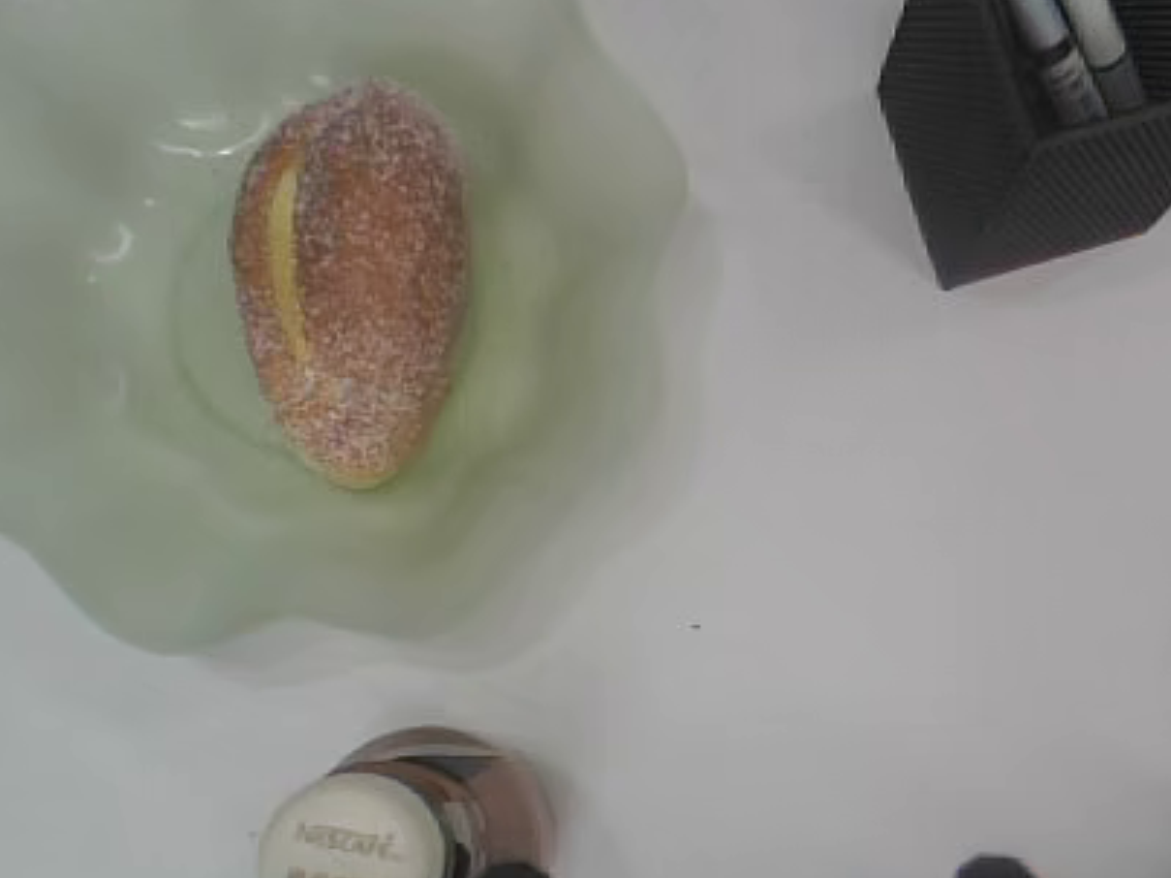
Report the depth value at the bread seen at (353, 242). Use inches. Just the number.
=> 14.9
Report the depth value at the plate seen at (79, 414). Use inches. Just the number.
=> 16.3
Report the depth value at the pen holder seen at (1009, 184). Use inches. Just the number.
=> 14.7
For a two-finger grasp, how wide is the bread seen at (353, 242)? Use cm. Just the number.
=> 6.0
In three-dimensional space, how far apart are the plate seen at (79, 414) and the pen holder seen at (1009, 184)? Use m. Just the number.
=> 0.268
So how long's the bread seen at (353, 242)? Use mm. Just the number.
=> 110
